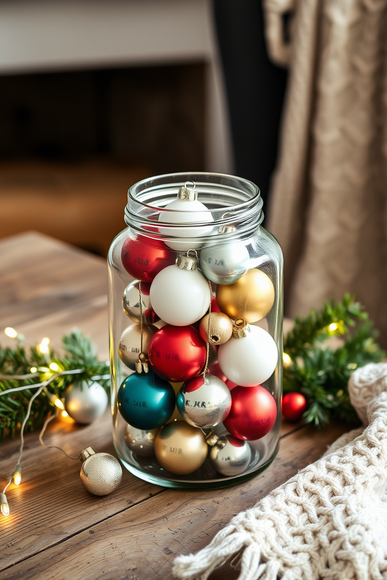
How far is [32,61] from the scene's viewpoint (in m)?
1.66

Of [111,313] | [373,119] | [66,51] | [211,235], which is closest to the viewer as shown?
[211,235]

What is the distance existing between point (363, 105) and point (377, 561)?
795mm

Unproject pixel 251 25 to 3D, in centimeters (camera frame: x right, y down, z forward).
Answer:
(10, -44, 107)

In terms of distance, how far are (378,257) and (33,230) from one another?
3.34 ft

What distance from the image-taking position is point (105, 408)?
0.63 m

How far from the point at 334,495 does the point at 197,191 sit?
0.91ft

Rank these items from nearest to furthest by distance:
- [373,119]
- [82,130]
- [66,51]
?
[373,119] < [66,51] < [82,130]

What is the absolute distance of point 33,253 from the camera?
0.99 metres

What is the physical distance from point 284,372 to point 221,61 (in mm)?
692

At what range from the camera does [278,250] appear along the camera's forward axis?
54 cm

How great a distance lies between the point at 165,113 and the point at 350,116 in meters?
1.21

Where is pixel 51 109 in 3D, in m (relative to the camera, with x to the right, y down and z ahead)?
(-0.50, -0.64, 2.26)

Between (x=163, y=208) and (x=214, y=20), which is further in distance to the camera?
(x=214, y=20)

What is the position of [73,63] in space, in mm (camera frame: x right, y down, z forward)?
(-319, -600, 1698)

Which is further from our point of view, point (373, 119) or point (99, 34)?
point (99, 34)

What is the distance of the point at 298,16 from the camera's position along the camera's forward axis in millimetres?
1025

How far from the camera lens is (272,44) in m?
1.06

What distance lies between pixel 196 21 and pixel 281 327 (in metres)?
1.42

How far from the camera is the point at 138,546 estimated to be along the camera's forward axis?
48 centimetres

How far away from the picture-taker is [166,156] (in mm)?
2216

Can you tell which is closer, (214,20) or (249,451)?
(249,451)

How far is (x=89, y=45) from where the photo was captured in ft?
5.55
